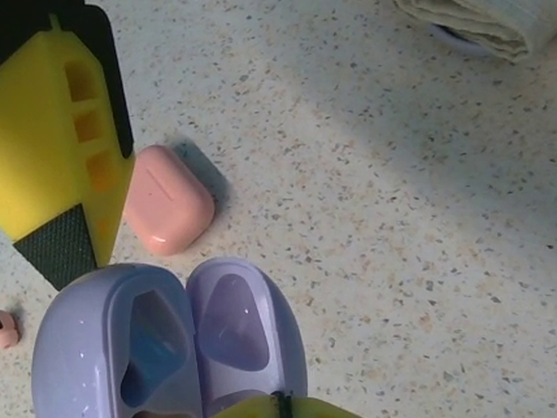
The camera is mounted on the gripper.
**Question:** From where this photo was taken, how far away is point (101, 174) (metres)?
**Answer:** 0.133 meters

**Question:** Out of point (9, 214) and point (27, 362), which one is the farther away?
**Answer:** Point (27, 362)

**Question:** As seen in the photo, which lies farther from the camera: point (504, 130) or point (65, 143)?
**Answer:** Point (504, 130)

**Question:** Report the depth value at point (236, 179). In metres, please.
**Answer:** 0.277 meters

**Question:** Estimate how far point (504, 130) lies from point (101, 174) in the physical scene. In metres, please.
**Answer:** 0.184 meters

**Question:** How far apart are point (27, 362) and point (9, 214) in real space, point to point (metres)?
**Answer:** 0.198 meters

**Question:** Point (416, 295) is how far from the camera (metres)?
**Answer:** 0.229 meters

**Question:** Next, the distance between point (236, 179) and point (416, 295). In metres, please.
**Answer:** 0.112 meters

